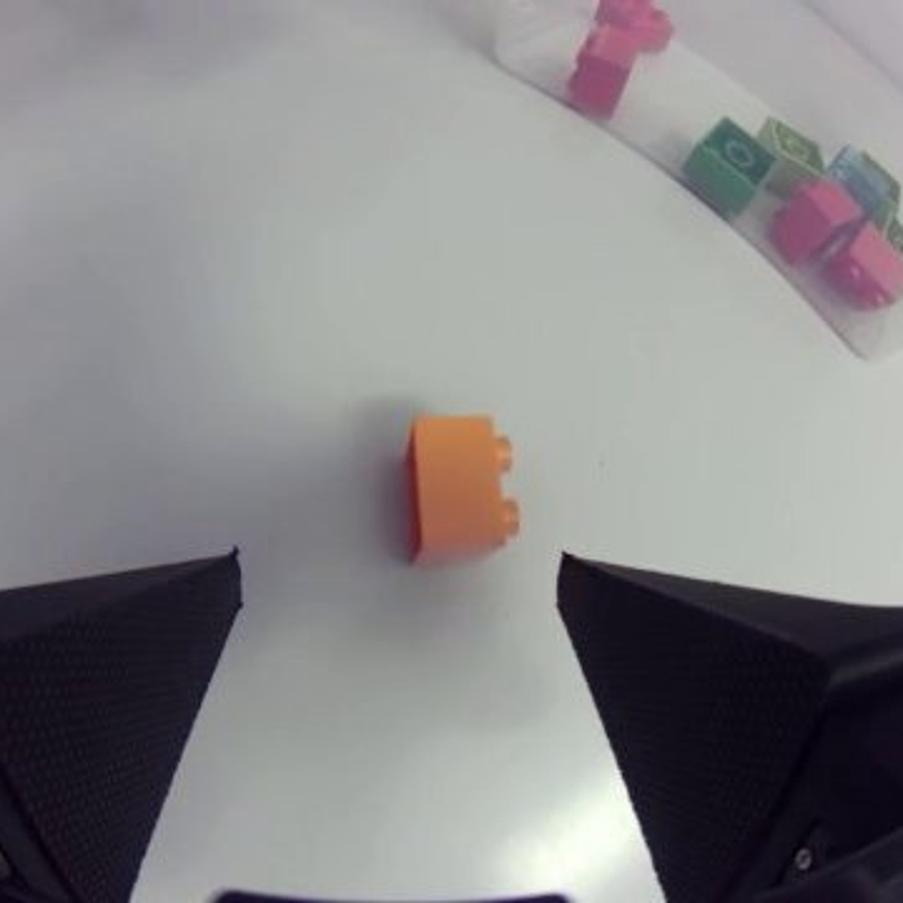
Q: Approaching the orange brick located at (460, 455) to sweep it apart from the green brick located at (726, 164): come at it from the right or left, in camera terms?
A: right
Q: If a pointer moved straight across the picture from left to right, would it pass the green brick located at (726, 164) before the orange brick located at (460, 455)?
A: no
